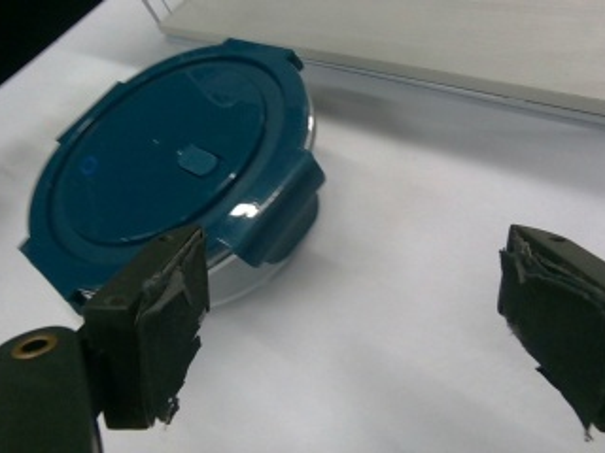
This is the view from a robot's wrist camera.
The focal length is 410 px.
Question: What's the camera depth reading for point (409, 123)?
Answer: Approximately 9.6 in.

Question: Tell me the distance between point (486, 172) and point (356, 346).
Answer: That's roughly 4.4 in.

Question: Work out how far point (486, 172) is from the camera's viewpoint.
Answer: About 8.2 in from the camera.

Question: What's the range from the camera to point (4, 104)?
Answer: Looks like 17.2 in.

